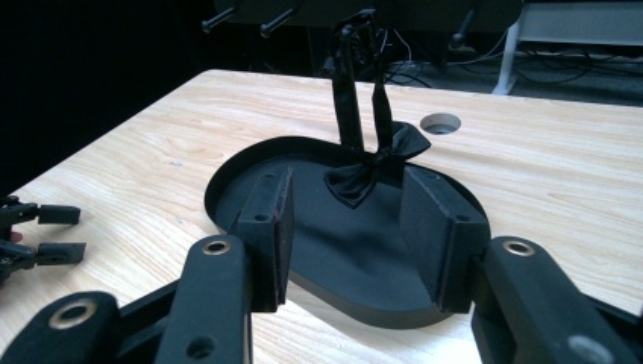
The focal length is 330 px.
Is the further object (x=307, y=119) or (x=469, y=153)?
(x=307, y=119)

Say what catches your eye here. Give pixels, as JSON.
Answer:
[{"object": "bow tie", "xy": [364, 178]}]

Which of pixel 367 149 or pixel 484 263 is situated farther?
pixel 367 149

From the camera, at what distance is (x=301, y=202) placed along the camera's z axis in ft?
1.187

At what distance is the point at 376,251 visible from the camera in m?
0.296

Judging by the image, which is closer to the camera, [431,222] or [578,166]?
[431,222]

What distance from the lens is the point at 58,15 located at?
942 mm

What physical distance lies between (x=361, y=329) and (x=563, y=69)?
75.37 inches

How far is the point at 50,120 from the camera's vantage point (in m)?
0.966

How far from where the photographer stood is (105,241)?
0.384m

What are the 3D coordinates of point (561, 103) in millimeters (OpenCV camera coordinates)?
(296, -96, 401)

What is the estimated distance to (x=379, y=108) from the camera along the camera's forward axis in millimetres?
271

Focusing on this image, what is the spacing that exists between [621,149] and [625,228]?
108mm

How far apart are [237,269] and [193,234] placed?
1.071 ft

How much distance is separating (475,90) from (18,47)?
1.723m

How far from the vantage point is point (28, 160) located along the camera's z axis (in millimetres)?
941

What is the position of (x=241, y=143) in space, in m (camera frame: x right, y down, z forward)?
(-0.116, -0.056, 0.483)

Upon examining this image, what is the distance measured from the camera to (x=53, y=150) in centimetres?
98.6
